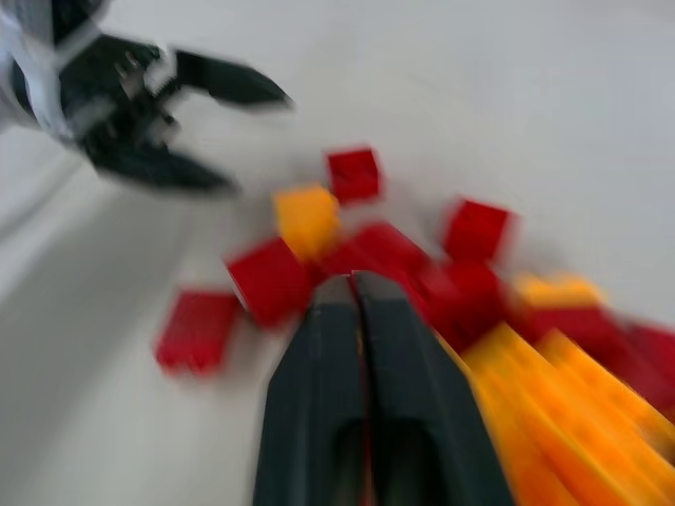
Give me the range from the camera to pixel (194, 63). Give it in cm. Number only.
24.0

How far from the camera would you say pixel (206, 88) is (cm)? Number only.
24.9

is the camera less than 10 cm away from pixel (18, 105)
no

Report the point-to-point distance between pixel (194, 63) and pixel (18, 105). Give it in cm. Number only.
9.2

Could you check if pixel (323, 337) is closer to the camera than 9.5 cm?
yes

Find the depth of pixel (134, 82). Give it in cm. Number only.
21.0

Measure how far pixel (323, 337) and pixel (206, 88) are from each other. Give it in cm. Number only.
22.7

